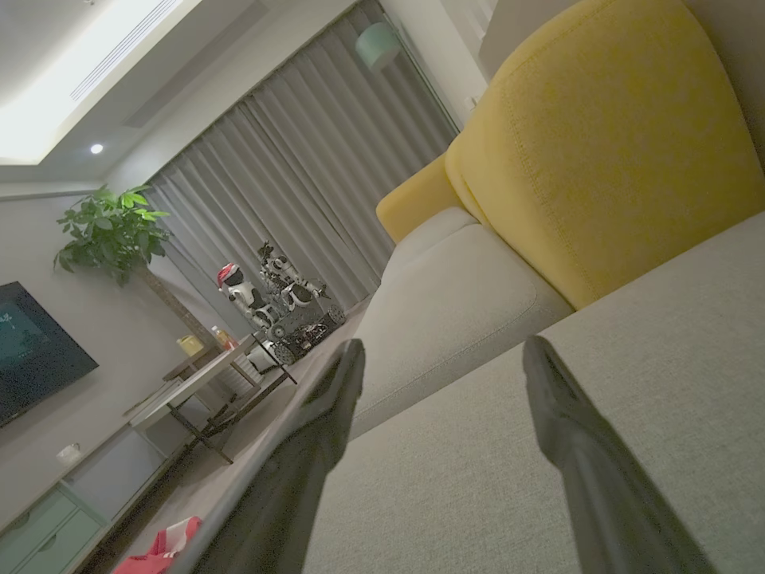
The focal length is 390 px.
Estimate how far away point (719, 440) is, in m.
0.228
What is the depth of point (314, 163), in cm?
359.6
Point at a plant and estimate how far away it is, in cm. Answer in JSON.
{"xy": [111, 227], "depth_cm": 288.3}
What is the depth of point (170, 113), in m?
3.405
